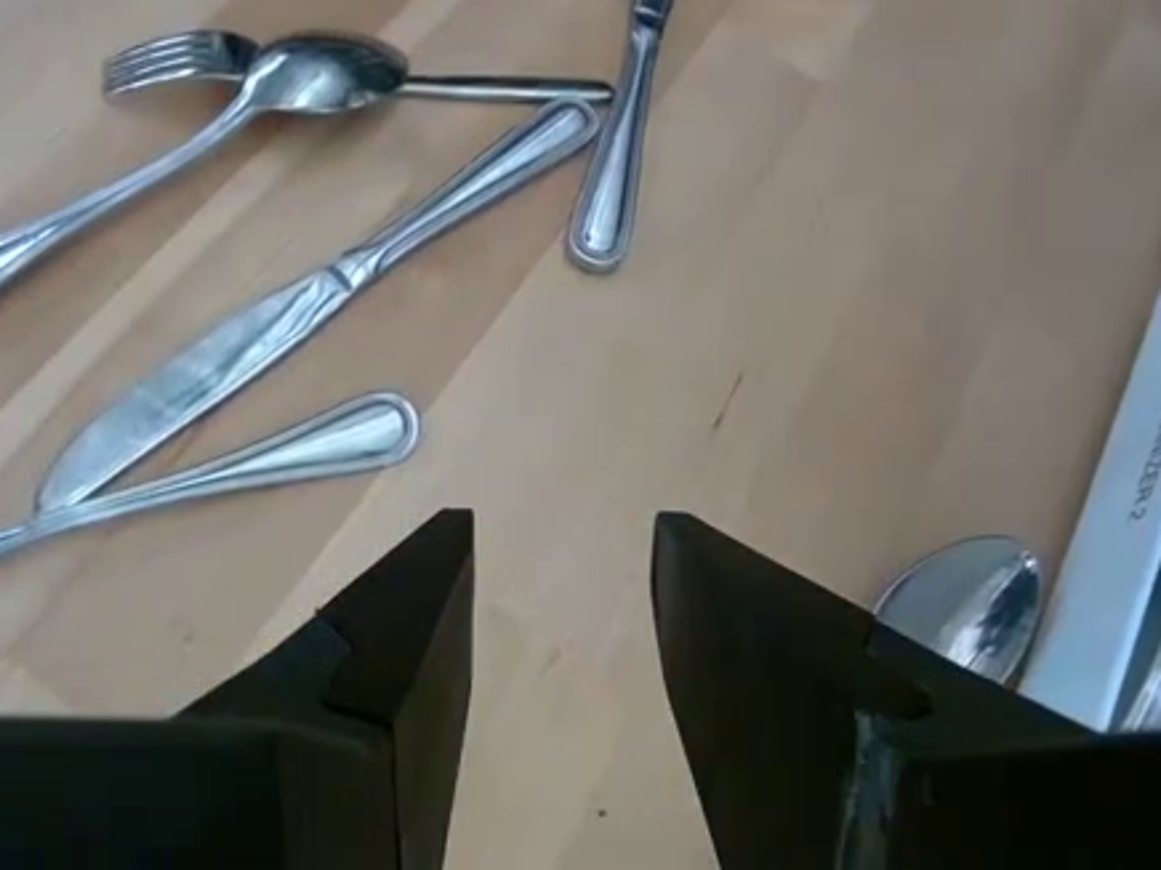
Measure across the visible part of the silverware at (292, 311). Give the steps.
Real size ≈ 21.3 cm
Opposite edges: (40, 488), (586, 107)
Apparent size = √((586 − 40)² + (488 − 107)²) = 666 px
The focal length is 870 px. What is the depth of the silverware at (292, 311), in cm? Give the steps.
Distance from the camera = focal length × real size ÷ apparent size = 870 × 21.3 ÷ 666 = 27.8 cm
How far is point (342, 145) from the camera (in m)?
0.284
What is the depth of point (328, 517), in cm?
23.9
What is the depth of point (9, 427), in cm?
23.5
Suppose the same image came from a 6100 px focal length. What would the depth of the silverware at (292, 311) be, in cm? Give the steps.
Distance from the camera = focal length × real size ÷ apparent size = 6100 × 21.3 ÷ 666 = 195.1 cm
